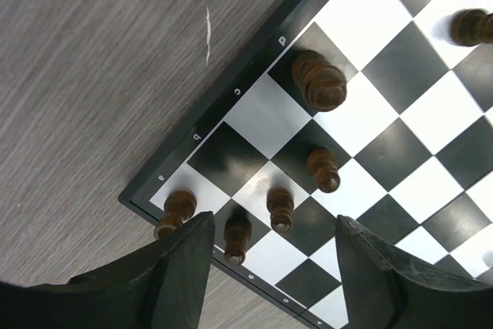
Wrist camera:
[INFO] fingertip distance (the board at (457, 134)): 11 cm
